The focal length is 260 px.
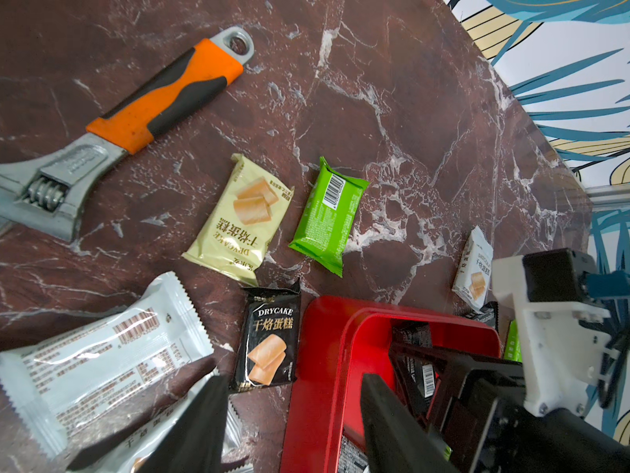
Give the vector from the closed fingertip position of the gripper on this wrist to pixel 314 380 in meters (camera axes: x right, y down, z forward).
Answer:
(0.007, 0.044, 0.092)

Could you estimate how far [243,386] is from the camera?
6.91 inches

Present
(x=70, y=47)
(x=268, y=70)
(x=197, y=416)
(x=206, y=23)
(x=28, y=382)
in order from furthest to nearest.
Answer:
(x=268, y=70), (x=206, y=23), (x=70, y=47), (x=28, y=382), (x=197, y=416)

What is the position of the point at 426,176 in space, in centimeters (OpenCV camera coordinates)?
(12.2, -6.2, 30.6)

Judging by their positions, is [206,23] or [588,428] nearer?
[588,428]

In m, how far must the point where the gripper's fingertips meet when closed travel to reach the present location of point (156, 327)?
0.098

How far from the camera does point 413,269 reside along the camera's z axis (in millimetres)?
292

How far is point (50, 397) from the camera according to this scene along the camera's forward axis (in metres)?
0.121

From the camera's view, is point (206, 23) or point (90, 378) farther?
point (206, 23)

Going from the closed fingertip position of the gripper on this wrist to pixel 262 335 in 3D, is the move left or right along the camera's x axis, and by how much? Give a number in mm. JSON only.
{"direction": "left", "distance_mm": 29}

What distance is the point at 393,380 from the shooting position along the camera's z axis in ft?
0.887

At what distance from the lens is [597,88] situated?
41.6cm

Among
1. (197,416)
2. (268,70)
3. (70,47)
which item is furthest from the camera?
(268,70)

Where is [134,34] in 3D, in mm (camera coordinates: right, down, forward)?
(-113, -118, 155)

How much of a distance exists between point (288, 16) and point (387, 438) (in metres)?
0.263

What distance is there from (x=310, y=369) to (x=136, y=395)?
4.46 inches

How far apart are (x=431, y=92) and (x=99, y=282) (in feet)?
1.161

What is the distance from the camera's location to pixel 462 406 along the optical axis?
171 mm

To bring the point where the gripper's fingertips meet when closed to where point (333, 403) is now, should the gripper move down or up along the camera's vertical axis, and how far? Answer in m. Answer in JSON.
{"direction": "down", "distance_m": 0.048}

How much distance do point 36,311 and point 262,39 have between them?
223mm

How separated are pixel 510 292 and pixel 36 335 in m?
0.285

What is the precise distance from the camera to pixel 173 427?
6.7 cm

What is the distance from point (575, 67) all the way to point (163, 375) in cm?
58.9

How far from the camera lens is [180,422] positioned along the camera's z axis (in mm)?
68

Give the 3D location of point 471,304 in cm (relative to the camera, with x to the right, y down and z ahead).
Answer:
(17.8, 7.3, 32.3)

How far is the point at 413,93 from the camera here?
0.295 meters

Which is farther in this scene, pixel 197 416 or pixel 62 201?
pixel 62 201
